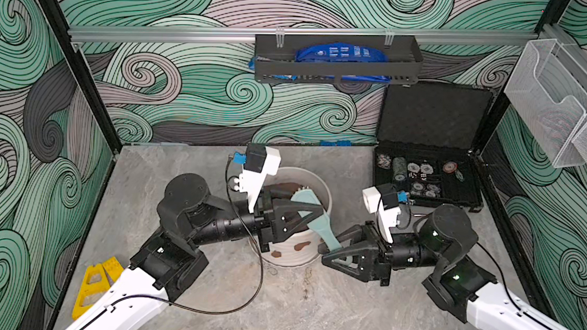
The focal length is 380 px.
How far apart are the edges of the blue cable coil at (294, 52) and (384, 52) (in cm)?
22.5
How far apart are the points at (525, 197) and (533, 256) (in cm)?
15.8
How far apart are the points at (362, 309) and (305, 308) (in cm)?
13.4
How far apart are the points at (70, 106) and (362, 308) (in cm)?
91.3
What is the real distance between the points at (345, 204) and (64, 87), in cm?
81.4
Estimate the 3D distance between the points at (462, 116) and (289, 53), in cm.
54.4
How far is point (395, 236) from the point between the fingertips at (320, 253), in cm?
12.0
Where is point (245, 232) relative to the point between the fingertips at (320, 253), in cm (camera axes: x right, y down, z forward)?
-11.5, -4.3, -6.4
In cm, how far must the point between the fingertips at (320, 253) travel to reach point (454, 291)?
20.5
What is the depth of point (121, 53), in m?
1.028
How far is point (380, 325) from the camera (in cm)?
86.9
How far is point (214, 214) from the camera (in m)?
0.534
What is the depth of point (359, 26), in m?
0.972
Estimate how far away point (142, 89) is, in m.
1.115
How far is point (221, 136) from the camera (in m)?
1.242
